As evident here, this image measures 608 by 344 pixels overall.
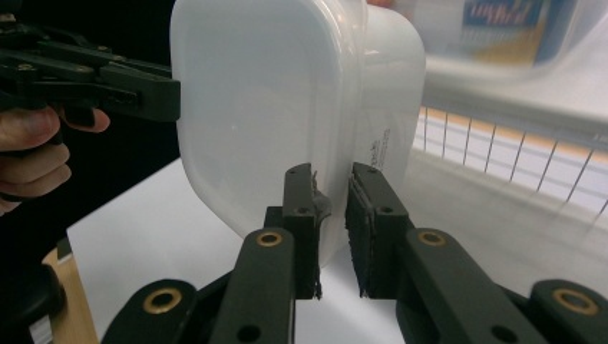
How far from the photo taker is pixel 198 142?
0.18 metres

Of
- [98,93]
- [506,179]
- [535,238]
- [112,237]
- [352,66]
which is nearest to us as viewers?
[352,66]

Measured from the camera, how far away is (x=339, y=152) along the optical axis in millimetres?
98

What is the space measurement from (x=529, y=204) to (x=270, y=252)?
13.25 inches

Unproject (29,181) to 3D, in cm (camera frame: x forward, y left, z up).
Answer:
(19.1, 16.9, -0.6)

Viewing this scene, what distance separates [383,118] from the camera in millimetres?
129

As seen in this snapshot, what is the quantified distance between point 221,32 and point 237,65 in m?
0.01

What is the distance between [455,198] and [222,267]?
0.27m

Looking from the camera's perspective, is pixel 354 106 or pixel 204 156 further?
pixel 204 156

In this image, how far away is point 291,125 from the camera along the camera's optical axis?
11.5cm

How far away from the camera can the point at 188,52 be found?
0.16 metres

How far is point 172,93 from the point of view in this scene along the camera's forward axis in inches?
6.71

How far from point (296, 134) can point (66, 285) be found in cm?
45.7

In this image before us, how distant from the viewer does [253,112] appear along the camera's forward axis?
0.14 meters

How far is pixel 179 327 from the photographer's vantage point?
4.9 centimetres

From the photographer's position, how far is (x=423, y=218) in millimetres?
324

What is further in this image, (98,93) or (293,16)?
(98,93)

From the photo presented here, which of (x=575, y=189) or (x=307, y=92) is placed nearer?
(x=307, y=92)

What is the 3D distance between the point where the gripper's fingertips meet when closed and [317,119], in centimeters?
2.7

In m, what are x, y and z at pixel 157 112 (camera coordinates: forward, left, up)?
(0.170, 0.080, 0.032)

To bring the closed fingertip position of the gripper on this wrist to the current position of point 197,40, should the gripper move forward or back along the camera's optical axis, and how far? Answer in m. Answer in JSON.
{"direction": "forward", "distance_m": 0.034}

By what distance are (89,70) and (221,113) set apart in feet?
0.24

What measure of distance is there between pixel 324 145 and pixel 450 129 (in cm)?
39.6

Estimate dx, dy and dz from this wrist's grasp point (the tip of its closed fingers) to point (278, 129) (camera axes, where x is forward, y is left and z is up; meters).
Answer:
(0.011, 0.019, 0.023)

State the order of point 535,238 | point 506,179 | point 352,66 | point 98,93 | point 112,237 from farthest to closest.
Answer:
point 112,237 → point 506,179 → point 535,238 → point 98,93 → point 352,66

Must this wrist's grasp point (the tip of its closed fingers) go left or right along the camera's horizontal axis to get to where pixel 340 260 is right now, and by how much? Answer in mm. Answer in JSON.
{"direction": "right", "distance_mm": 30}

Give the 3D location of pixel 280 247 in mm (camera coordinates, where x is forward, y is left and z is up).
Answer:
(65, 5, -16)
